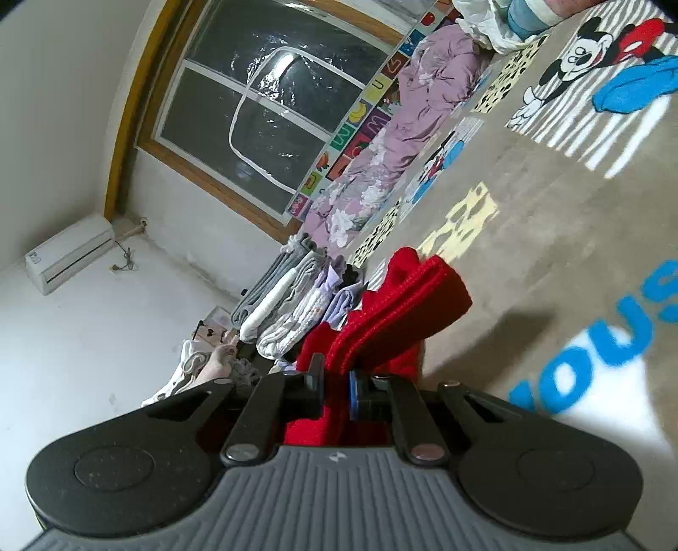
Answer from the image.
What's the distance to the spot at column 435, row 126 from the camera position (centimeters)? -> 113.4
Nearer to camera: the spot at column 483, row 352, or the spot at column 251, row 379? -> spot at column 483, row 352
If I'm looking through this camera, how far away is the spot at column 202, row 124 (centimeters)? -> 183.3
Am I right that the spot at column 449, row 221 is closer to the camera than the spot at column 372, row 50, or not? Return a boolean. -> True
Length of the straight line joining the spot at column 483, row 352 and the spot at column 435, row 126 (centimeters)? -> 123.6
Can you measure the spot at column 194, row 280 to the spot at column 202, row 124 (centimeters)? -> 123.5
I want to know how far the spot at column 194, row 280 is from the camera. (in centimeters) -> 241.1
